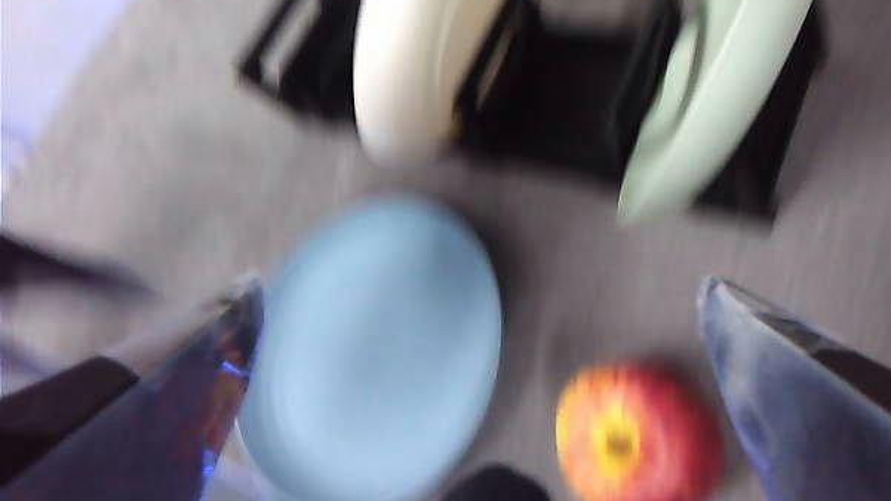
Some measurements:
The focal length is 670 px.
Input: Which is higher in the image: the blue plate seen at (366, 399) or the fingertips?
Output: the fingertips
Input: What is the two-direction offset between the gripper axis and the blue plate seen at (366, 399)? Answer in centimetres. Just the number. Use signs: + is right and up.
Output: [-7.4, -21.5]
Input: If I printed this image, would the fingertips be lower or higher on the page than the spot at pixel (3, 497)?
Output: higher
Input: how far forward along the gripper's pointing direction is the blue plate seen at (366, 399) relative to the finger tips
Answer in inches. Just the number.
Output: 8.8
